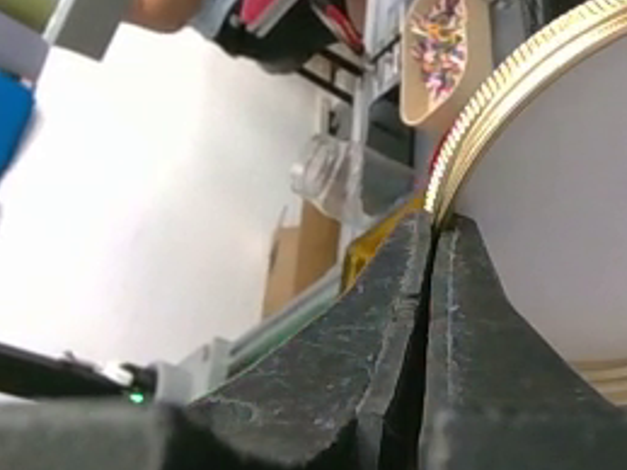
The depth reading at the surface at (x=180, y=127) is 2.85m.
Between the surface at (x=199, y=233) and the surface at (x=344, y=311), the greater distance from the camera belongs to the surface at (x=199, y=233).
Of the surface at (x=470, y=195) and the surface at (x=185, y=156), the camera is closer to the surface at (x=470, y=195).
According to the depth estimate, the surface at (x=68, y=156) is 2.67m from the camera.
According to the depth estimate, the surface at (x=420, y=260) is 0.12m from the camera.
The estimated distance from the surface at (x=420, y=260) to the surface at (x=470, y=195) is 0.02m.
